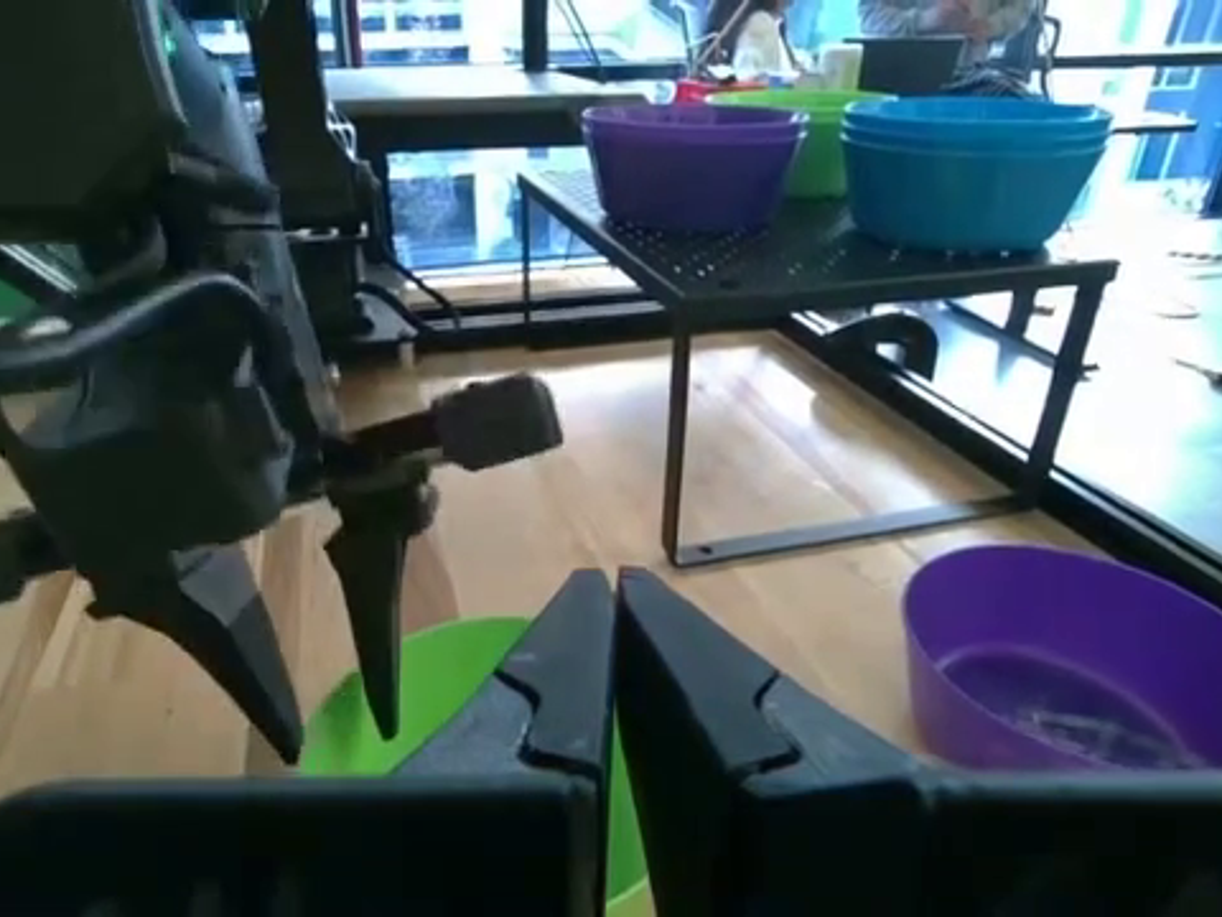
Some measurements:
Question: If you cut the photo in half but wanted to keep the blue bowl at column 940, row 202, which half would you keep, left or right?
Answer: right

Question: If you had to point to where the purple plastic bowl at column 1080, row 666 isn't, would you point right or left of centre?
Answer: left

